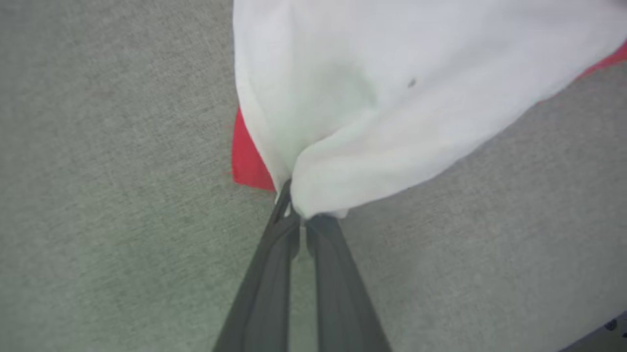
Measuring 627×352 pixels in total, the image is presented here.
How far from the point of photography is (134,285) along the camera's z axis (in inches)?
4.12

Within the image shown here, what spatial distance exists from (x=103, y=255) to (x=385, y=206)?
128 millimetres

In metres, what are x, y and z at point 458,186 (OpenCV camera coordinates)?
(0.066, 0.008, 0.106)

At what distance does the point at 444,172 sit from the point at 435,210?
0.017 metres

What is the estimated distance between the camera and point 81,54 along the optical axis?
10.5cm

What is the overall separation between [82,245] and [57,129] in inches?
2.15

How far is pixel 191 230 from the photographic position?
0.104 m

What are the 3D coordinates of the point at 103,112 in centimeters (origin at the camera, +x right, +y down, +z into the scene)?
(-9.3, -2.5, 10.4)

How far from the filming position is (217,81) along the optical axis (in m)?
0.103

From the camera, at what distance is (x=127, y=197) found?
0.104 m

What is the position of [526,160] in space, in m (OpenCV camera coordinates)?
(0.099, -0.004, 0.106)

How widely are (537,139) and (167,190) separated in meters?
0.169

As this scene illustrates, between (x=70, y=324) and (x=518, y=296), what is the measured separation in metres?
0.217

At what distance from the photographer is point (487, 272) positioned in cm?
11.0

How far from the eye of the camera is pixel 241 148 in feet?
0.335

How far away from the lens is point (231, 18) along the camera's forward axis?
0.340 ft

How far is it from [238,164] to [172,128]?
3.3 centimetres

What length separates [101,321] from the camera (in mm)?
105
